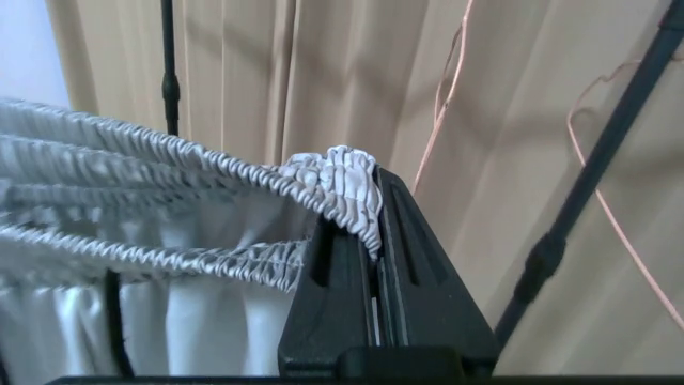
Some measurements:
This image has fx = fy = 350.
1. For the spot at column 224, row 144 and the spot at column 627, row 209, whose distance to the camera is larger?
The spot at column 224, row 144.
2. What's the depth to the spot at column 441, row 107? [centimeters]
65.5 cm.
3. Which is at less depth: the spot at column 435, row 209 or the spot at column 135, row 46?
The spot at column 435, row 209.
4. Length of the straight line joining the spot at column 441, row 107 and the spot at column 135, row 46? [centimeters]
85.8 cm.
